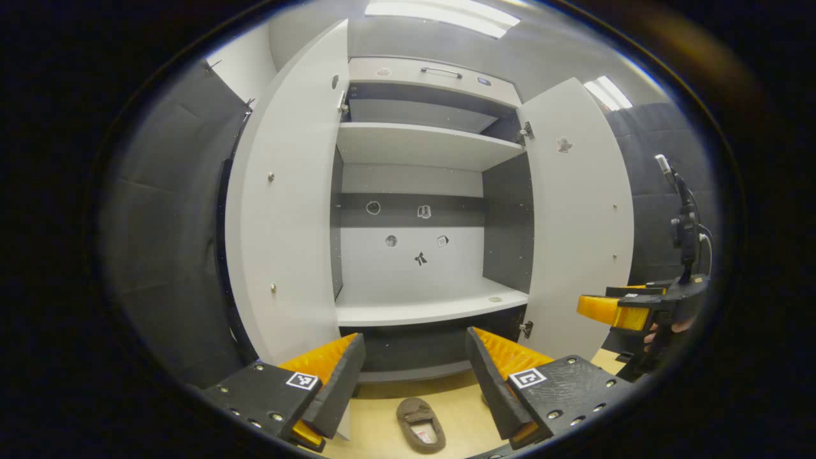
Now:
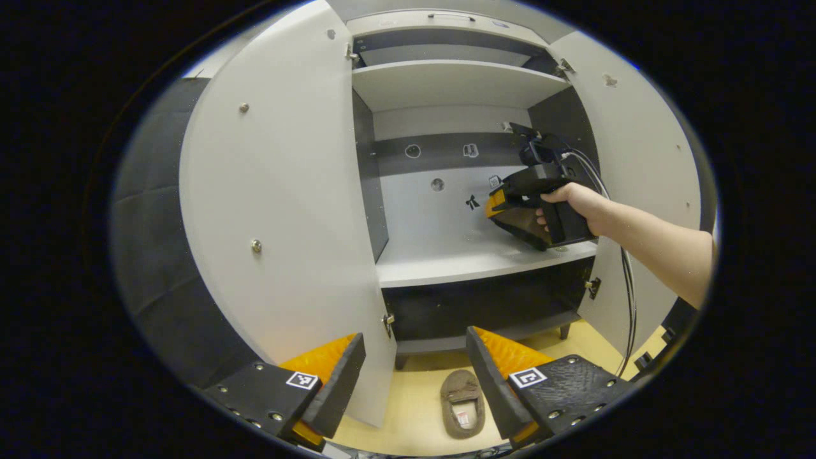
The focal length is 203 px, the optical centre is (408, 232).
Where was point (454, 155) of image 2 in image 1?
[409, 214]
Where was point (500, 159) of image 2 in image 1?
[449, 220]
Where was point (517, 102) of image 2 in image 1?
[474, 165]
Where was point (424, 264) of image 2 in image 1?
[376, 310]
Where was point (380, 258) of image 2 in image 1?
[337, 301]
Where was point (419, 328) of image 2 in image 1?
[370, 363]
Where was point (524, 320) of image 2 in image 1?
[466, 358]
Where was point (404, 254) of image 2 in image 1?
[357, 300]
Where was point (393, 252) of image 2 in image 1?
[347, 297]
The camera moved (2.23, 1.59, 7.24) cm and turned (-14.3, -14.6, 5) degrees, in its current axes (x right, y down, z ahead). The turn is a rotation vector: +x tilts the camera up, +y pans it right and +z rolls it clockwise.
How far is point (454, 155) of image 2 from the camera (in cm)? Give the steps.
Same point in image 1: (409, 214)
Lens distortion: too large to triangulate
Depth ≈ 52.7 cm
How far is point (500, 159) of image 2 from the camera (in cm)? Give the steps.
Same point in image 1: (449, 220)
Lens distortion: too large to triangulate
Depth ≈ 51.4 cm
